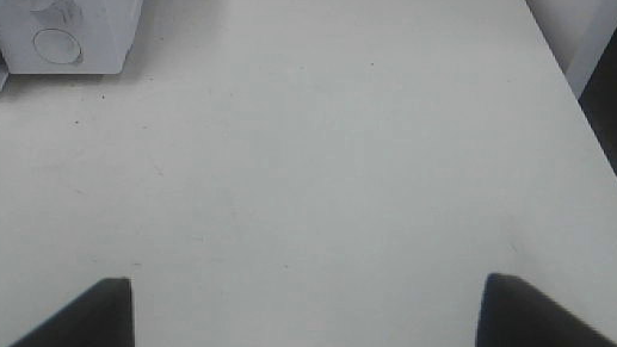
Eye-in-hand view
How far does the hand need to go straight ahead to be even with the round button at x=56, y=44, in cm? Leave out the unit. 39.0
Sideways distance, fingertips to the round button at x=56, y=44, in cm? 19.4 left
